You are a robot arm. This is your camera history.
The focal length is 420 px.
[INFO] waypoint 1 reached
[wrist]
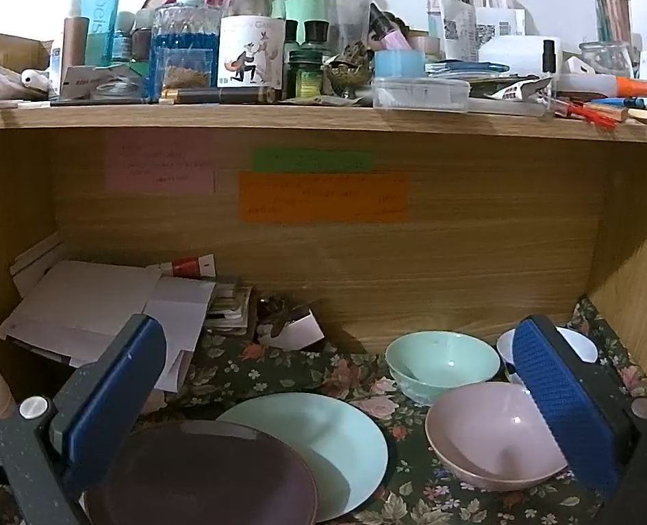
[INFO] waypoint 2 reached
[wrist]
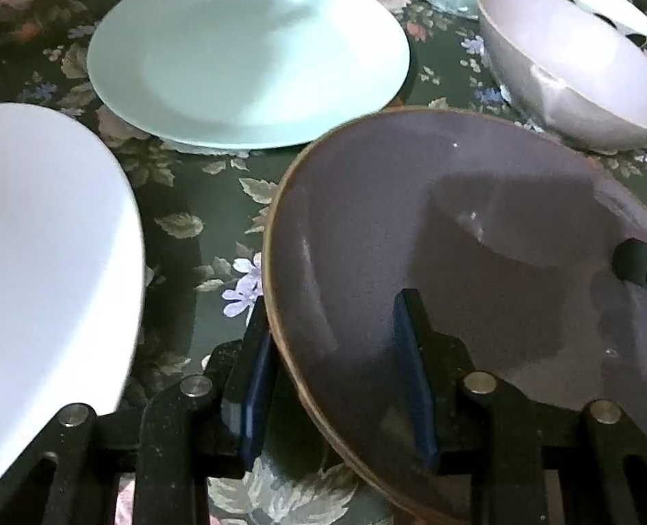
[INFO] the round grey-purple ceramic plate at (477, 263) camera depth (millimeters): 156
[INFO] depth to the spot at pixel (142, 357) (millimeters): 131
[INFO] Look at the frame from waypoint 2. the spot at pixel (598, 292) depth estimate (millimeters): 157
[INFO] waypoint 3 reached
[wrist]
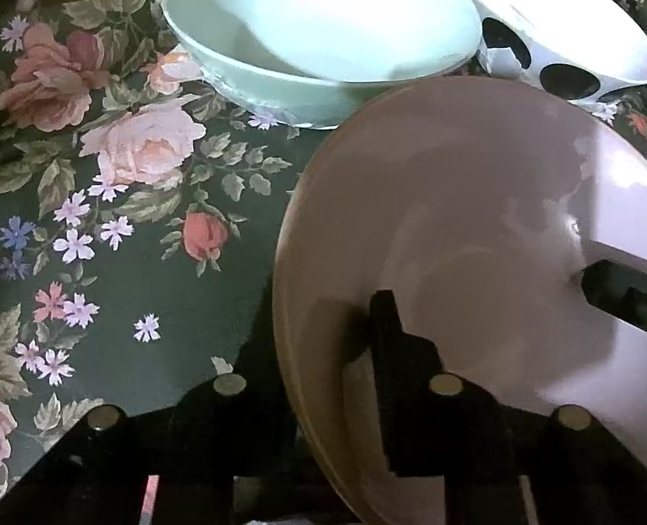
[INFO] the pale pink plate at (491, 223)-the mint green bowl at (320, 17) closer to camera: pale pink plate
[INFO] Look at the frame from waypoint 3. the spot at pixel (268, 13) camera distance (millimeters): 200
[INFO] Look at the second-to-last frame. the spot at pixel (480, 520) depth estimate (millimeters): 52
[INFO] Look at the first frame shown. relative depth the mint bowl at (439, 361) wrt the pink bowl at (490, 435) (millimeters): 150
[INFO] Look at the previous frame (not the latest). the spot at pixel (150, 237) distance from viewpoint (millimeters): 155
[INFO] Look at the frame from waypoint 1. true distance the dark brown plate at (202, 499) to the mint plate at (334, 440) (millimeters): 155
